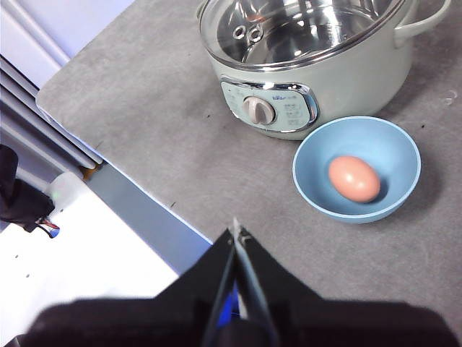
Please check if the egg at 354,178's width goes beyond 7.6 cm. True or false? False.
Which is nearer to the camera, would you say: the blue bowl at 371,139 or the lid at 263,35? blue bowl
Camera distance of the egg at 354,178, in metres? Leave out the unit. 0.334
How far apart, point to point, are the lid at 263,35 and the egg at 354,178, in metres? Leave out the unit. 0.247
